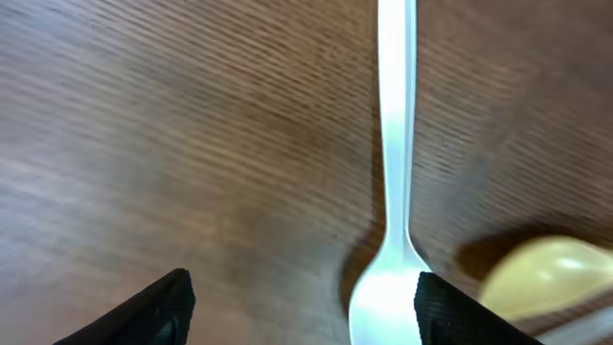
Where's the cream spoon bowl at (545, 278) relative to the claw, left or right?
Right
In image terms, is the white spoon at (395, 192) left of the end effector? Write 1 for yes and 0 for no.
0
Give me the depth of the white spoon at (395, 192).
4.4 in
Operator here: in the gripper camera, should I jog up or down to aim at the white spoon at (395, 192)?
Up
How much approach distance remains between the fingertips and the cream spoon bowl at (545, 278)?
0.9 in
